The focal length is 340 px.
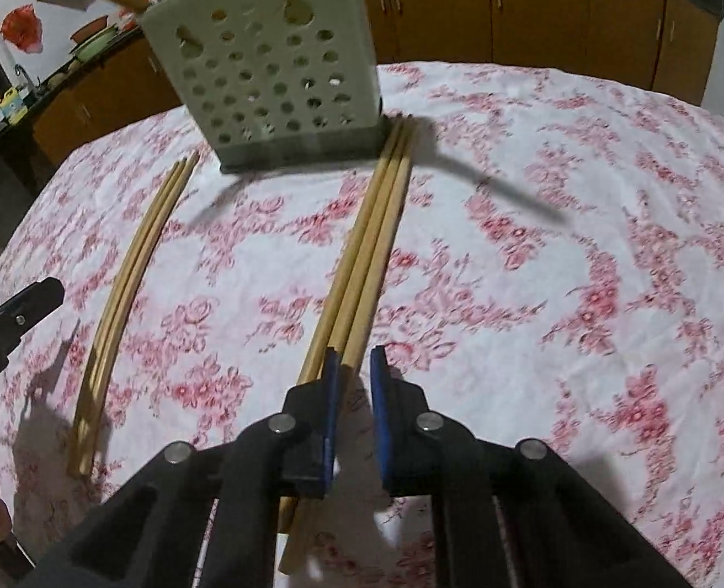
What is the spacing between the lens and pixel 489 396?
0.406 feet

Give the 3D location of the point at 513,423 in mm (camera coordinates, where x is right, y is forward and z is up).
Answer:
(59, 116, -51)

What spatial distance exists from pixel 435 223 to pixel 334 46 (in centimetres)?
11.1

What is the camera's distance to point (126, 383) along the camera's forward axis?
0.152 metres

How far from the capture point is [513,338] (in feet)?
0.438

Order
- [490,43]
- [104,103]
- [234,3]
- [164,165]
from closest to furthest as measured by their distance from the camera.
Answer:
[234,3], [164,165], [490,43], [104,103]

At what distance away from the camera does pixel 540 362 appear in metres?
0.126

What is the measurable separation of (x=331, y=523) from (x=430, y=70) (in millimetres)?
352

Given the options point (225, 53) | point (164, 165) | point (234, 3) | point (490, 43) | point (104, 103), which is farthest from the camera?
point (104, 103)

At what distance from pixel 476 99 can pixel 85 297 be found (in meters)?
0.351

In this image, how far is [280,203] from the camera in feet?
0.661

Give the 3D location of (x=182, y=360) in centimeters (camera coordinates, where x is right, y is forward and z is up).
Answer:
(-9.2, 15.5, -3.5)

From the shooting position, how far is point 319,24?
0.133m

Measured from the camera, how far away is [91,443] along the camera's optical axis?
0.135 m

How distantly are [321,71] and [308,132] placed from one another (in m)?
0.046

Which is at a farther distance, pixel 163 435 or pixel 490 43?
pixel 490 43

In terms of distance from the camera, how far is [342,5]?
123 millimetres

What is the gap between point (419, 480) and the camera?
68mm

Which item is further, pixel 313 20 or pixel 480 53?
pixel 480 53

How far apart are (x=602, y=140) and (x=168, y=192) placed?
34.6cm

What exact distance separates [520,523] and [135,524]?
7.9cm

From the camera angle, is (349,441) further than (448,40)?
No

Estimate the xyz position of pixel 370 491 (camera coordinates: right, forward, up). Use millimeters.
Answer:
(3, 113, -75)
